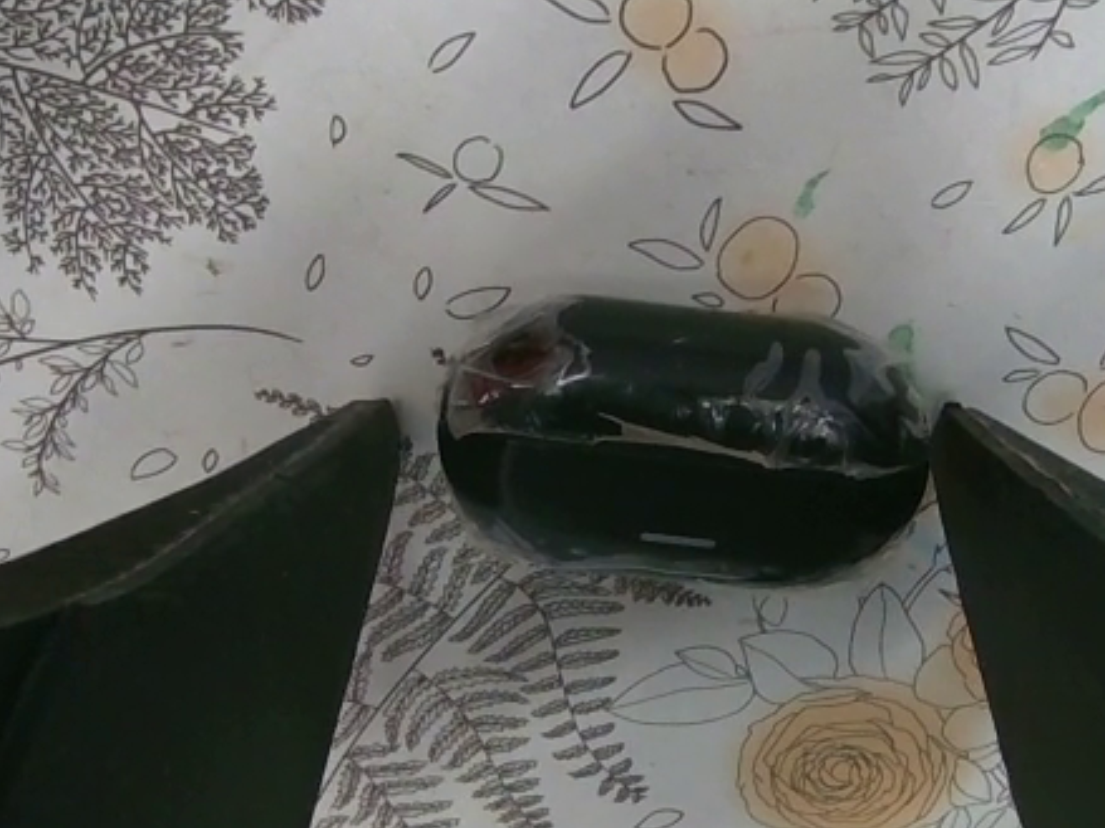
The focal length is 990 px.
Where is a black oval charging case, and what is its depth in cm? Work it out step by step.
Pixel: (620, 436)
Edges: (442, 417), (927, 467)
Size in pixels = sqrt((927 - 442)**2 + (467 - 417)**2) = 488 px
True size ~ 6.4 cm
Depth = focal length * true size / size in pixels = 990 * 6.4 / 488 = 13.0 cm
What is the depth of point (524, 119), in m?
0.14
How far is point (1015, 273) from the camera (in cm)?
14.3
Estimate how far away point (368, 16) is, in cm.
13.0
